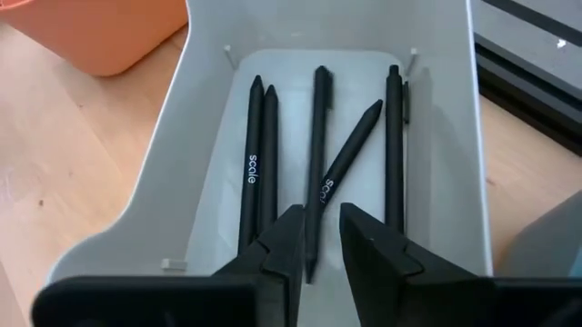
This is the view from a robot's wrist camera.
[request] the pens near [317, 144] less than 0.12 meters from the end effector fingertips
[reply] yes
